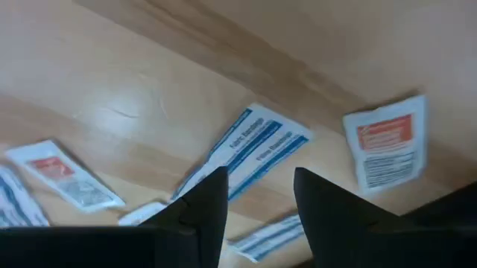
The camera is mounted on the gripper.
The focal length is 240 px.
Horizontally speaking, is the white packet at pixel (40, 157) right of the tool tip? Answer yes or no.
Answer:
No
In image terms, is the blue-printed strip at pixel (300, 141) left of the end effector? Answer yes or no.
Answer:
No
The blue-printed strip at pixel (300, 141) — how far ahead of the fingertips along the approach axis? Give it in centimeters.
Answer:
About 0.5 centimeters, forward only.
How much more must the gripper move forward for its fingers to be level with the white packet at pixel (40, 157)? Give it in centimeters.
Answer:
Roughly 1.8 centimeters ahead of the tips.
